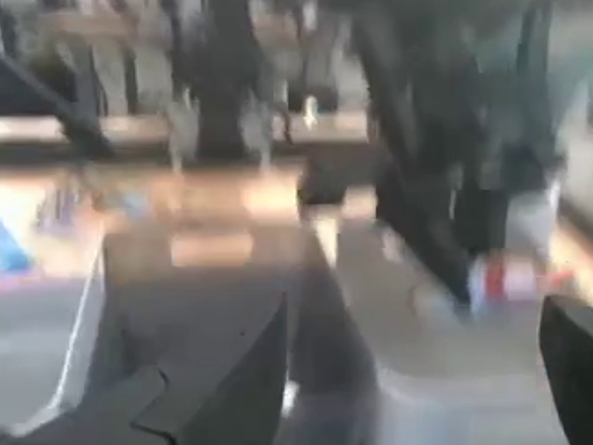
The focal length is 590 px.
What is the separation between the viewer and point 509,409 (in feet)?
0.846

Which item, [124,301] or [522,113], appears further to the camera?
[124,301]

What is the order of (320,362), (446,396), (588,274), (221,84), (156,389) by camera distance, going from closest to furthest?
(156,389) < (446,396) < (320,362) < (588,274) < (221,84)

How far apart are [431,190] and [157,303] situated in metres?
0.206

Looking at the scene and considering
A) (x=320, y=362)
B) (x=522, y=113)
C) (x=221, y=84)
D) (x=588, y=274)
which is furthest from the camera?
(x=221, y=84)

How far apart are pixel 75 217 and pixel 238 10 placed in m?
0.289

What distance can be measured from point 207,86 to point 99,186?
17.4 cm

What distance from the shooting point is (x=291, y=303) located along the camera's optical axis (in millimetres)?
433

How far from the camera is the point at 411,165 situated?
0.341 meters

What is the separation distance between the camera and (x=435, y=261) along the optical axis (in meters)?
0.354

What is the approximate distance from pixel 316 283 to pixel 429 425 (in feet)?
0.521

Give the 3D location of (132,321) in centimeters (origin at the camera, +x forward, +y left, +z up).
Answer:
(41.6, 11.0, -6.8)

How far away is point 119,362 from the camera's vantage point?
0.384 meters

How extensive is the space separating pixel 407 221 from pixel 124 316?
201mm

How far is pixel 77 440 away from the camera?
0.058 meters

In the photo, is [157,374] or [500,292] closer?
[157,374]

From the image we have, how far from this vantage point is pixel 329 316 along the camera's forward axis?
1.210 feet

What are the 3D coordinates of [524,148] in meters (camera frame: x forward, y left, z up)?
(0.342, -0.138, 0.045)

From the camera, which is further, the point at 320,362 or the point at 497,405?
the point at 320,362

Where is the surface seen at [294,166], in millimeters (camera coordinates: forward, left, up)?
(763, 0, 71)

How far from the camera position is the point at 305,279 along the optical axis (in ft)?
1.380

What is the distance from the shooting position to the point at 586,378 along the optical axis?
0.083 meters

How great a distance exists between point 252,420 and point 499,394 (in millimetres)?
203
